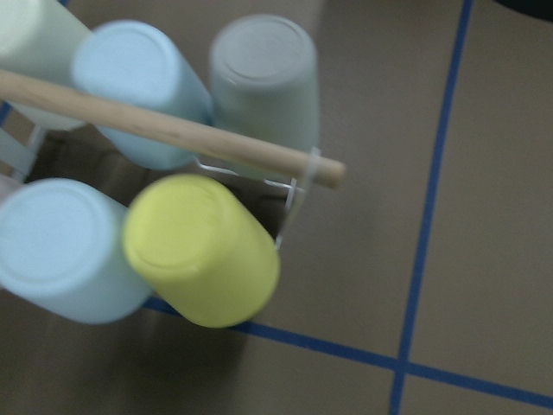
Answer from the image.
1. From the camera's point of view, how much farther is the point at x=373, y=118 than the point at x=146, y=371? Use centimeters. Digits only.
7.6
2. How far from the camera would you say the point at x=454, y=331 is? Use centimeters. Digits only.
34.9
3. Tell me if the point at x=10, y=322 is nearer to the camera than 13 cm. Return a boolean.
False
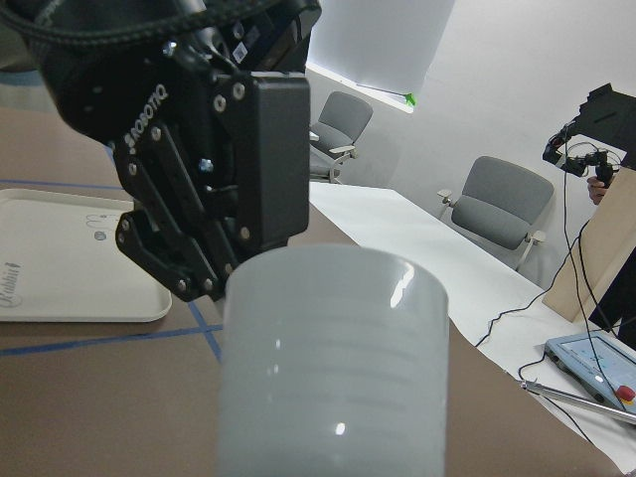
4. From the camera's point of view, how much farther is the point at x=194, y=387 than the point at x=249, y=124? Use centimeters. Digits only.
28.5
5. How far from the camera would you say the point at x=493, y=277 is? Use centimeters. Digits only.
128.8
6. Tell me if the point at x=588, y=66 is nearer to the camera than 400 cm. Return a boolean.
True
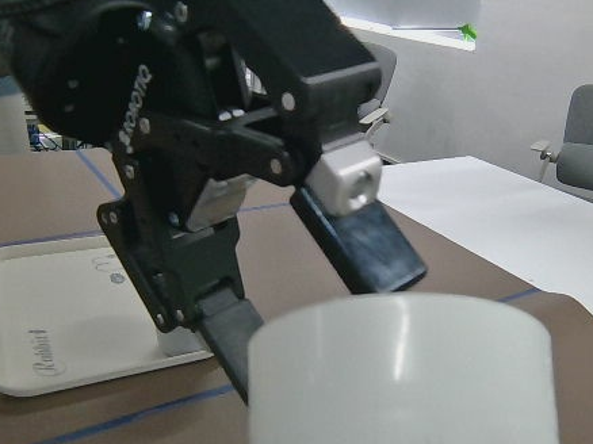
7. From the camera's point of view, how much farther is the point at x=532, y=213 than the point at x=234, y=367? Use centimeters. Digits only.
105.2
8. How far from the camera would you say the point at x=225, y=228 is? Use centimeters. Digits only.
34.1
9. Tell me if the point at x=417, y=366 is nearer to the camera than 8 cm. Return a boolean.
False
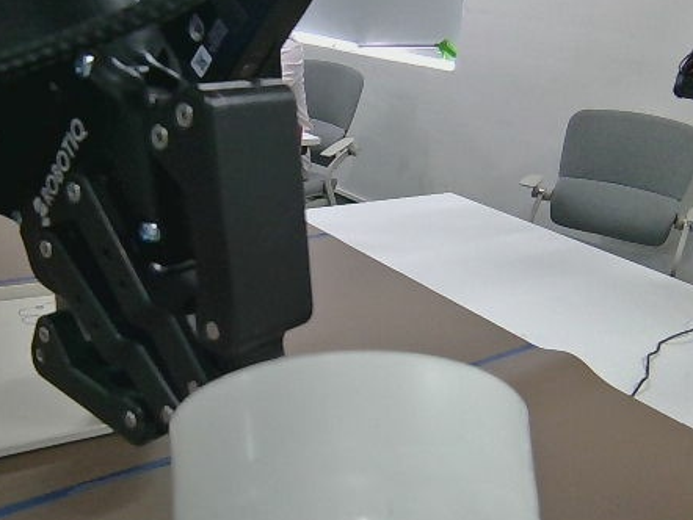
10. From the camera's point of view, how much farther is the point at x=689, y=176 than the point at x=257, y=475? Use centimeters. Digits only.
238.7
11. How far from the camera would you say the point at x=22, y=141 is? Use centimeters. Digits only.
21.7
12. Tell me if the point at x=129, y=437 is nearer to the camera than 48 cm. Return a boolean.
True
